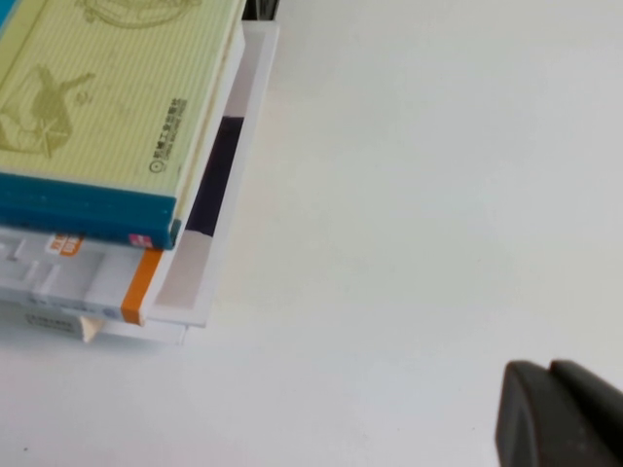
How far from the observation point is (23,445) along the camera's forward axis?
1.005 feet

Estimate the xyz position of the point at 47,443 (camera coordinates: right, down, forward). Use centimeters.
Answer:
(-13.5, 10.2, 30.7)

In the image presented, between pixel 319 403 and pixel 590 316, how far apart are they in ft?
0.551

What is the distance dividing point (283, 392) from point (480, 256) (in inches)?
5.81

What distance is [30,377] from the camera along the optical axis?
1.061 feet

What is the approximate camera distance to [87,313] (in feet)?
0.873

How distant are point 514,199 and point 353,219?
0.107m

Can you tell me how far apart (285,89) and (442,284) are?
0.597 ft

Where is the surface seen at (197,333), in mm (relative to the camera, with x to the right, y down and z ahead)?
(-64, 50, 338)

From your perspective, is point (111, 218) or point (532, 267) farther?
point (532, 267)

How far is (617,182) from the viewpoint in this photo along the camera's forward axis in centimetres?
39.7

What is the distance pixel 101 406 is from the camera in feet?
1.040

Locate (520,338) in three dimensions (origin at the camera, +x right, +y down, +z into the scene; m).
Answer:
(0.121, 0.053, 0.342)

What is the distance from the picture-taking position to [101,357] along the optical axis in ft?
1.081

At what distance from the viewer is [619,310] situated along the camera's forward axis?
0.352 metres

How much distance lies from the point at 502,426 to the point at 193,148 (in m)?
0.202

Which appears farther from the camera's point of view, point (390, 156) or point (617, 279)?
point (390, 156)

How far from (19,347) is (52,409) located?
42 millimetres

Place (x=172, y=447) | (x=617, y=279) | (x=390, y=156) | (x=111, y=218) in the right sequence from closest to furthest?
(x=111, y=218)
(x=172, y=447)
(x=617, y=279)
(x=390, y=156)

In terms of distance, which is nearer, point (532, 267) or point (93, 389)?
point (93, 389)

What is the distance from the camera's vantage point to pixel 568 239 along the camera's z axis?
1.227 feet

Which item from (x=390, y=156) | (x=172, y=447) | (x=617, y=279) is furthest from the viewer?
(x=390, y=156)

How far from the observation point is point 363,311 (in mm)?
347
